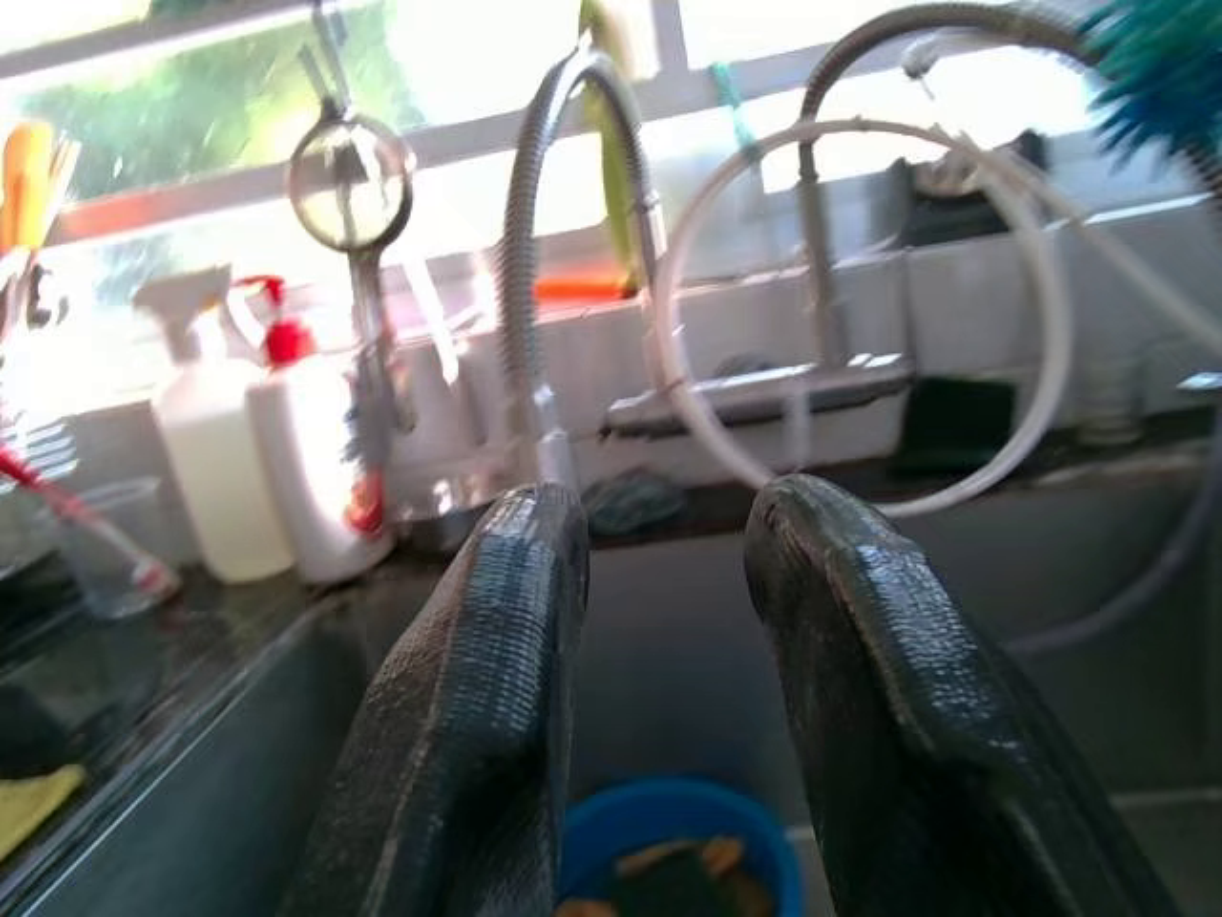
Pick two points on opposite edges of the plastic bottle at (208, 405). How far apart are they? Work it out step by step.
Physical size ≈ 20.1 cm
Endpoints: (187, 276), (238, 582)
Apparent size = √((238 − 187)² + (582 − 276)²) = 310 px
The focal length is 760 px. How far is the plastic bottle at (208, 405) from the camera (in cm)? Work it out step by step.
Depth = focal length × physical size / apparent size = 760 × 20.1 / 310 = 49.3 cm
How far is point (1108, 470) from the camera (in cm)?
42.4
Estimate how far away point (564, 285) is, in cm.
53.3
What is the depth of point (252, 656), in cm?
39.9
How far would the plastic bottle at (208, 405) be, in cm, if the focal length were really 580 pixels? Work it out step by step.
Depth = focal length × physical size / apparent size = 580 × 20.1 / 310 = 37.6 cm
